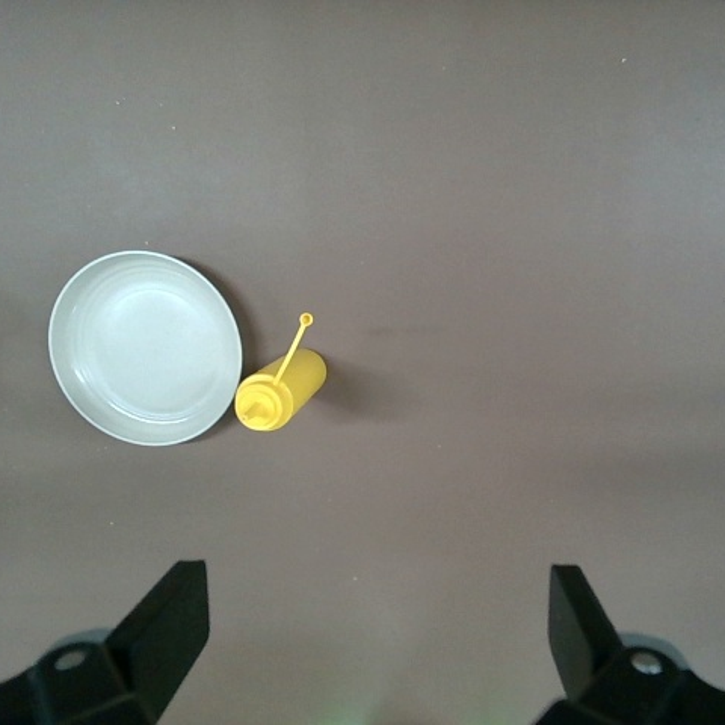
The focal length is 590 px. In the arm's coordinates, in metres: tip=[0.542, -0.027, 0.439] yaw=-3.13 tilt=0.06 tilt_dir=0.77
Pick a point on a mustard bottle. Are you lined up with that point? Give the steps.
Mustard bottle: pixel (283, 394)
Where the gripper would land: (427, 355)
Offset right in the picture ≈ -0.109 m
Offset up in the picture ≈ -0.010 m
Picture right, in the arm's axes = (cos(yaw), sin(yaw)) = (cos(-3.13), sin(-3.13)) = (-1.000, -0.012)
Picture up, in the arm's axes = (-sin(yaw), cos(yaw)) = (0.012, -1.000)
Move = offset right * picture right + offset up * picture up = -0.109 * (-1.000, -0.012) + (-0.010) * (0.012, -1.000) = (0.109, 0.011) m
New position = tip + move = (0.542, -0.027) + (0.109, 0.011) = (0.651, -0.016) m
Distance to move = sqrt(0.109^2 + 0.011^2) = 0.110 m
Lined up (within 0.02 m)? 0.110 >= 0.02, so no
